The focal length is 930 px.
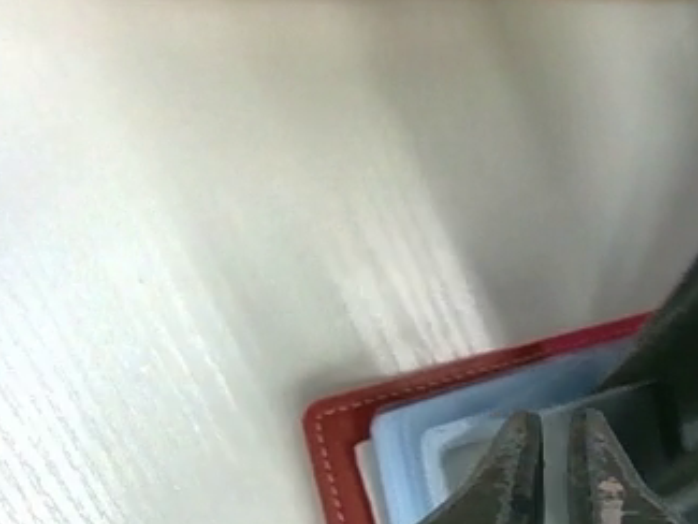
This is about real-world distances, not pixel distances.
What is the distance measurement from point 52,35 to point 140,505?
0.097 meters

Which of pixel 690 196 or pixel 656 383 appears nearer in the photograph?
pixel 656 383

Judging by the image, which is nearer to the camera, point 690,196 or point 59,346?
point 59,346

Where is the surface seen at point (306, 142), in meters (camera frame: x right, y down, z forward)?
(-0.008, -0.026, 0.212)

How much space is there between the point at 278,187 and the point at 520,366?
67 mm

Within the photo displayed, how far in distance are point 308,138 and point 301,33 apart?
2.3 centimetres

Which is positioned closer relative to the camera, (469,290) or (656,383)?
(656,383)

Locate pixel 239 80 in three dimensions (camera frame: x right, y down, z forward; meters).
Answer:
(-0.022, -0.038, 0.210)

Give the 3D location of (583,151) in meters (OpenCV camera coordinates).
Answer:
(0.057, -0.027, 0.221)

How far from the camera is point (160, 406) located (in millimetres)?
206

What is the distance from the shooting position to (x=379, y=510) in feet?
0.676

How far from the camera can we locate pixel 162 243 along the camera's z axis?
20.7 centimetres

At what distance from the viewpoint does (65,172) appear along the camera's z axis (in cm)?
20.5

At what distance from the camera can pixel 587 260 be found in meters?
0.221

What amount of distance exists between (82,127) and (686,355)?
0.133 metres

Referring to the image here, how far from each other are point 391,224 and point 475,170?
0.024 m

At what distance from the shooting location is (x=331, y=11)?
0.214 meters

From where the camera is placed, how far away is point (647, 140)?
22.4 centimetres

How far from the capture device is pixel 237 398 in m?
0.208

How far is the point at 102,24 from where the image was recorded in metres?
0.207

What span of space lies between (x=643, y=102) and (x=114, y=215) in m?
0.124
